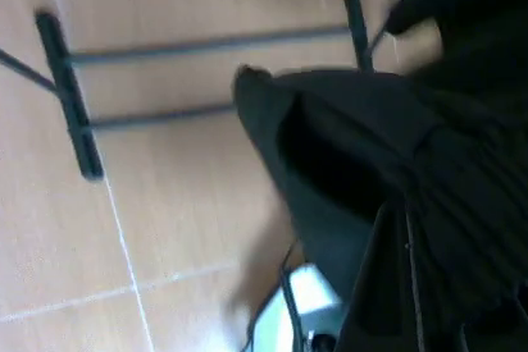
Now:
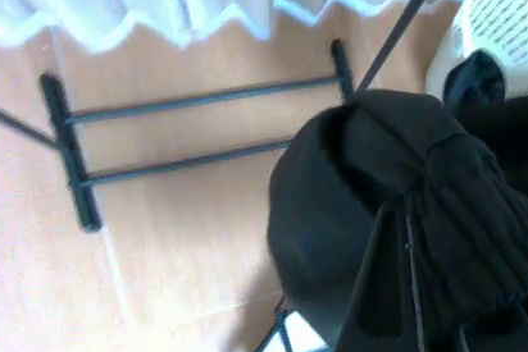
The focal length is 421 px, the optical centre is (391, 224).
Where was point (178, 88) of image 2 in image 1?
[182, 31]
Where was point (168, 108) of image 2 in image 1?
[171, 52]
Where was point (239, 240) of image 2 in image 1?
[243, 194]
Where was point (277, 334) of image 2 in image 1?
[281, 293]
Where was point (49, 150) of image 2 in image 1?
[47, 92]
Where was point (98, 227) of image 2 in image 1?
[99, 175]
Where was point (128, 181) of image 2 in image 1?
[130, 128]
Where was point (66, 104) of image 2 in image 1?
[63, 44]
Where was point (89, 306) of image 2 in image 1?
[91, 256]
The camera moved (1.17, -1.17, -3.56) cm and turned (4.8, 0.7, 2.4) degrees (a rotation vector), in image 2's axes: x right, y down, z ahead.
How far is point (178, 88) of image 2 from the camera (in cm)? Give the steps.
In image 1: (182, 31)
Lens distortion: small
Without the rotation = (182, 31) rotated by (-4.8, -0.7, -2.4) degrees = (176, 80)
Parallax in y = 80 − 88 = -8 px, too small to triangulate
Depth ≈ 114.2 cm
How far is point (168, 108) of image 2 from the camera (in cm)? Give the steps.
In image 1: (171, 52)
Lens distortion: small
Without the rotation = (171, 52) rotated by (-4.8, -0.7, -2.4) degrees = (165, 100)
Parallax in y = 100 − 108 = -8 px, too small to triangulate
Depth ≈ 112.5 cm
